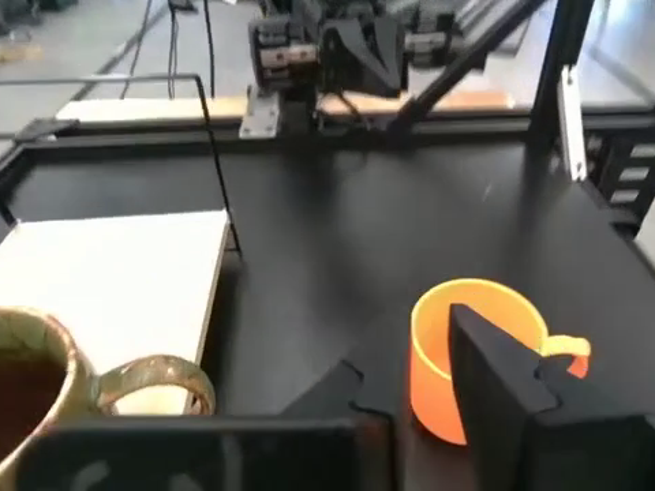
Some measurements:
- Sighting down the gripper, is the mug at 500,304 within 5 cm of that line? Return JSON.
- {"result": false}
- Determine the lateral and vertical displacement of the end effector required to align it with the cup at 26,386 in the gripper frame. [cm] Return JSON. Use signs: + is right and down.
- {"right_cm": -18.3, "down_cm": 7.7}
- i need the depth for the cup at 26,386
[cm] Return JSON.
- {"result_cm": 20.8}
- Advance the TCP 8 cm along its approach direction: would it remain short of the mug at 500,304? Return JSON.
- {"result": true}
